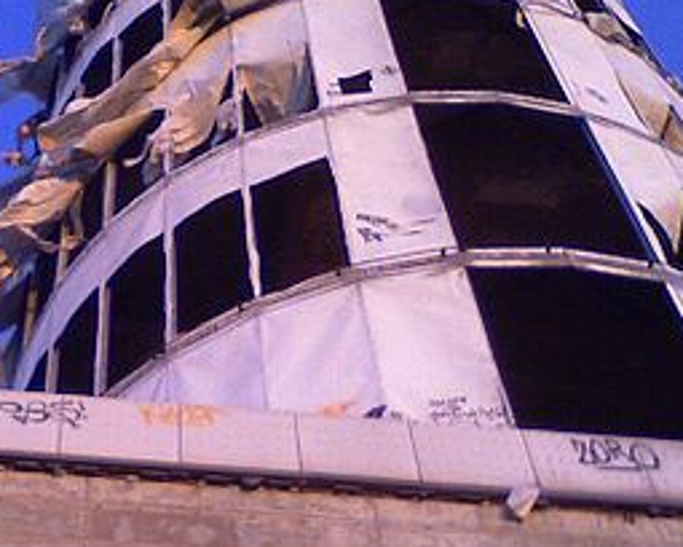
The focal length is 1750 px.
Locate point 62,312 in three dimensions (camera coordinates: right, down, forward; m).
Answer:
(-3.34, 0.47, 20.88)

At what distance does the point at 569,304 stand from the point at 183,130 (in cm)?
611

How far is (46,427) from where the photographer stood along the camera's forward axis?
12497 mm

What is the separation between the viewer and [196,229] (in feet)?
63.8

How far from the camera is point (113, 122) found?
22.9 metres

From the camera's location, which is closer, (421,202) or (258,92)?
(421,202)

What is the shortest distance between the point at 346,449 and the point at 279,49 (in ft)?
34.3

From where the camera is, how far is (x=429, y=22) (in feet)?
76.1

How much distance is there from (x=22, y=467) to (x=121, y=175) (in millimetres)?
10983

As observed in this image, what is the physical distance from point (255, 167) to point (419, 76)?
127 inches

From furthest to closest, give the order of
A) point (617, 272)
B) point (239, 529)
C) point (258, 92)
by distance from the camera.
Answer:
point (258, 92) → point (617, 272) → point (239, 529)

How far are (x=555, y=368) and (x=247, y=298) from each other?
335cm

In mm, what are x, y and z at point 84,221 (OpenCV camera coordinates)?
(-3388, -690, 22949)

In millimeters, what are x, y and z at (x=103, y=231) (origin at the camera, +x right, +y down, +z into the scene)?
(-2933, -512, 21448)

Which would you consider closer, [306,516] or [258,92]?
[306,516]

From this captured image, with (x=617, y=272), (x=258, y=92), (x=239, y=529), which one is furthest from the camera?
(x=258, y=92)

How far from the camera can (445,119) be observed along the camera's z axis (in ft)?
66.7

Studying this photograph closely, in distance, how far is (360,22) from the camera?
22.6 m

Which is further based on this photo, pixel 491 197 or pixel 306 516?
pixel 491 197

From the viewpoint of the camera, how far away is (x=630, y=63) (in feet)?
79.9

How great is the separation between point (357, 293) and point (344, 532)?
16.3ft

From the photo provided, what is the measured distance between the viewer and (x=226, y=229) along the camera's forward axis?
19.2 meters

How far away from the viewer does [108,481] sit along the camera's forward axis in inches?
477
